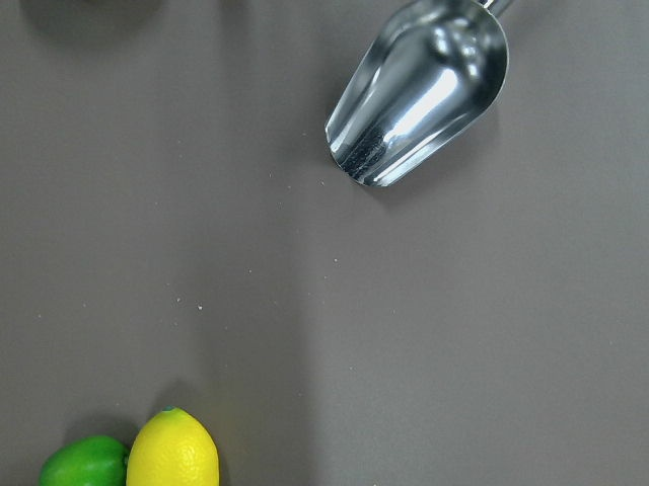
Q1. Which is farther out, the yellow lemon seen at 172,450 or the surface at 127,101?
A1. the surface at 127,101

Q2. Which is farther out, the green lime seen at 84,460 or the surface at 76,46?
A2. the surface at 76,46

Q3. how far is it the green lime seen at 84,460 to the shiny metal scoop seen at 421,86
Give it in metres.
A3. about 0.377 m

